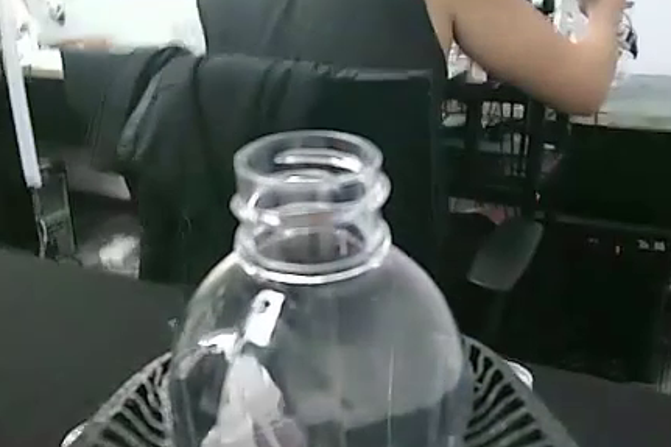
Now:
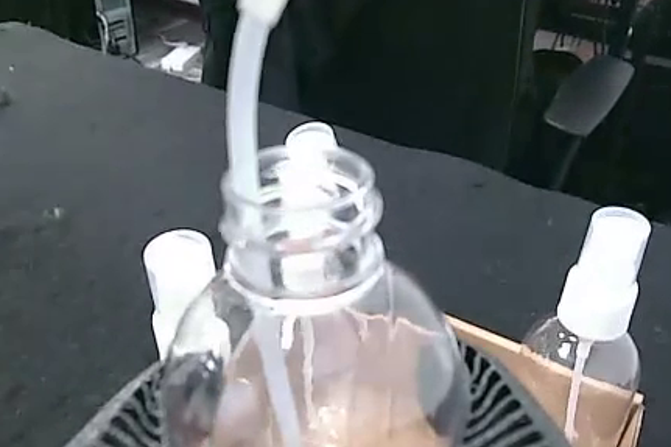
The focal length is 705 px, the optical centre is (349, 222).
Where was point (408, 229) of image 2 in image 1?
hidden
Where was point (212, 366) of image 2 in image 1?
moved
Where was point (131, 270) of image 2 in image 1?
out of view
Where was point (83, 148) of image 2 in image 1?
[16, 349]
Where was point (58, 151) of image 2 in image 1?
out of view
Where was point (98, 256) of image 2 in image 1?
out of view
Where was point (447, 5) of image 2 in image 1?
hidden
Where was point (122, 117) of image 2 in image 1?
[56, 315]
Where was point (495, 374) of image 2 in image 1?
on the gripper
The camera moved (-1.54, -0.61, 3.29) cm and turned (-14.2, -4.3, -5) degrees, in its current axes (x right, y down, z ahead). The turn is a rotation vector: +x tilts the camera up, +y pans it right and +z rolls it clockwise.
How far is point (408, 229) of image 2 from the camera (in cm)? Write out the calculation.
Match in image 1: hidden, so can't triangulate
Depth by eye ≈ 50.4 cm
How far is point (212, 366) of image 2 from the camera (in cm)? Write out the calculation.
Match in image 1: it moved, so can't triangulate
Depth by eye ≈ 10.4 cm
